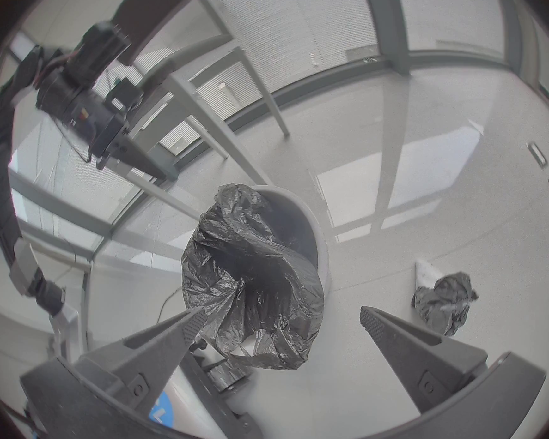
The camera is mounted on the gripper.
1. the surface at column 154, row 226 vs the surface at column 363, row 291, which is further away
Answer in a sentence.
Between the surface at column 363, row 291 and the surface at column 154, row 226, the one that lies farther from the camera is the surface at column 154, row 226.
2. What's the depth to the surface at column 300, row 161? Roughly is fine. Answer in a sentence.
The surface at column 300, row 161 sits 0.56 m from the camera.
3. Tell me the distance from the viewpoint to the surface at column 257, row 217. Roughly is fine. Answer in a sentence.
The distance from the camera to the surface at column 257, row 217 is 0.23 m.
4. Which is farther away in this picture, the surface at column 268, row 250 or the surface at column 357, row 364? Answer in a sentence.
Out of the surface at column 268, row 250 and the surface at column 357, row 364, the one further from the camera is the surface at column 357, row 364.
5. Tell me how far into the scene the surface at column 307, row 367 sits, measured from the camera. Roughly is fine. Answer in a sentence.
The surface at column 307, row 367 appears at a camera distance of 0.29 m.
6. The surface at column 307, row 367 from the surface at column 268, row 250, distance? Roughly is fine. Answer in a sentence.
The actual distance between the surface at column 307, row 367 and the surface at column 268, row 250 is close to 0.35 m.
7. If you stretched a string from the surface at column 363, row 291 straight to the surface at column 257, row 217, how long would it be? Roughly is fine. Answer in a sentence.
The estimated distance from the surface at column 257, row 217 to the surface at column 363, row 291 is 0.29 m.
